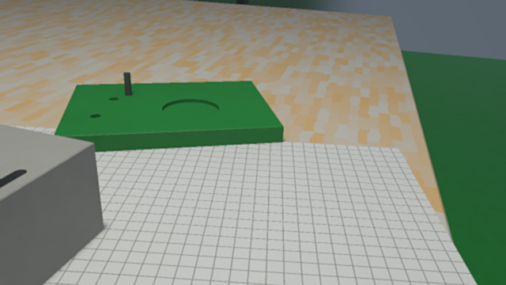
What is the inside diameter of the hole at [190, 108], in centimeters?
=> 5.0
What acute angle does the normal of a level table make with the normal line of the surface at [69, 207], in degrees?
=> 90
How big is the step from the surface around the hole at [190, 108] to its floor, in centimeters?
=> 0.3
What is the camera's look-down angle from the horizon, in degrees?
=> 25
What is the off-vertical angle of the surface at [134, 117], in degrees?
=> 90
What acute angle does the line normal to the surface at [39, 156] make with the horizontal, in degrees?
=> 90
